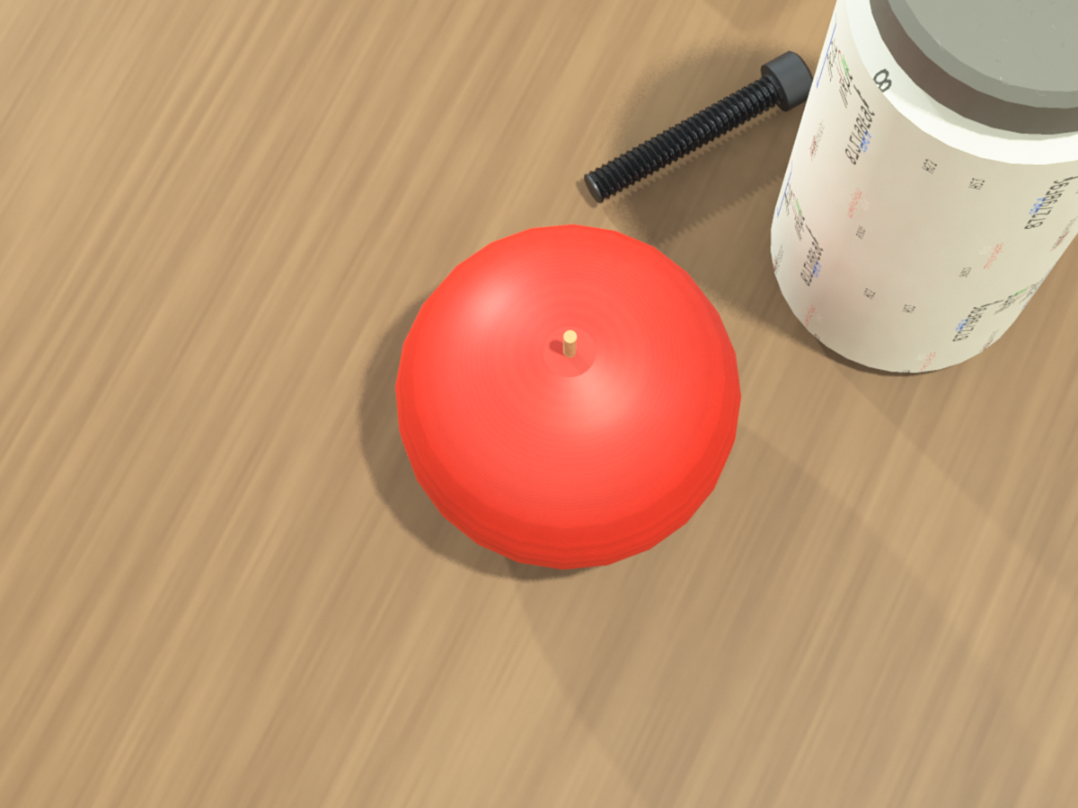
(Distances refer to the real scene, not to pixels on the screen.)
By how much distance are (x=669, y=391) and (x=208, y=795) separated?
13.7 centimetres

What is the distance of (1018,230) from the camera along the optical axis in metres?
0.384

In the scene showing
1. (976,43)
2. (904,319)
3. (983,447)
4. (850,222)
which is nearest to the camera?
(976,43)

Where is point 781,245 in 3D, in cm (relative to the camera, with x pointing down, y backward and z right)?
(-3.5, -46.4, 5.4)

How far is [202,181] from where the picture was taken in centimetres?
49.3

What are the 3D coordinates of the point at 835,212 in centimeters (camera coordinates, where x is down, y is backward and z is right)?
(-3.8, -41.2, 5.8)

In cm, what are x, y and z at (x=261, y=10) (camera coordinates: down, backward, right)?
(-9.5, -50.4, -6.7)

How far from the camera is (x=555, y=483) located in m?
0.413

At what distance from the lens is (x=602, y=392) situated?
41.0cm

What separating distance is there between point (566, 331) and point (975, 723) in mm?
136

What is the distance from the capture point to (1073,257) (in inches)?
19.17

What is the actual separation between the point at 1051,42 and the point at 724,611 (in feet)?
0.562

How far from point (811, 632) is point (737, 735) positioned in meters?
0.028

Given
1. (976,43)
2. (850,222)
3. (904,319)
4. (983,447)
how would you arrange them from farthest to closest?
(983,447)
(904,319)
(850,222)
(976,43)

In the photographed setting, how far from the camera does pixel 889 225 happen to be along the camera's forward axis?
0.396 metres

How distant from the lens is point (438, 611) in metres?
0.466

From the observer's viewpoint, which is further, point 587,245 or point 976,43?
point 587,245

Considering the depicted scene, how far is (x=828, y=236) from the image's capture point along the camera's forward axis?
16.71 inches

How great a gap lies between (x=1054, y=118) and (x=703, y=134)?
0.155 meters

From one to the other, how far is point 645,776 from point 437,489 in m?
0.082

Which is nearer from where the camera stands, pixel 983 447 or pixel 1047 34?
pixel 1047 34

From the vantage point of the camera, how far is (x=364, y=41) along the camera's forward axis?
0.502m

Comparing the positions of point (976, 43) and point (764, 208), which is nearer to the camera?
point (976, 43)
